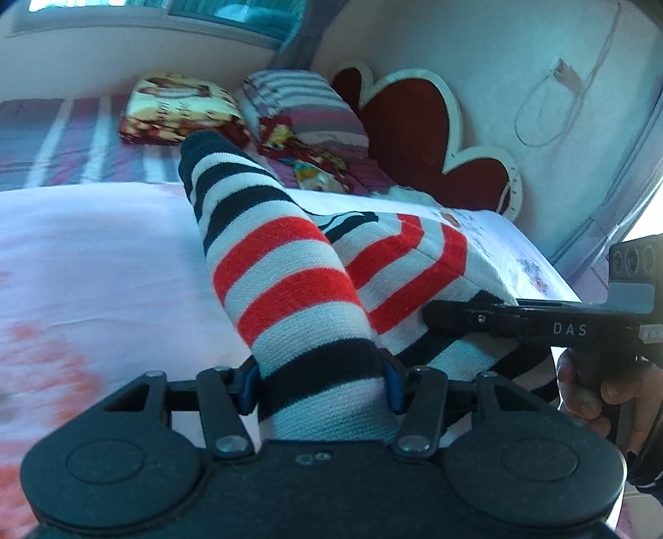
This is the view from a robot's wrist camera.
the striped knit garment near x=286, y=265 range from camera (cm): 13.5
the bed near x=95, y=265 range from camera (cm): 21.2
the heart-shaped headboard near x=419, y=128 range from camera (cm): 135.0
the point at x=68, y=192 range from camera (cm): 24.6
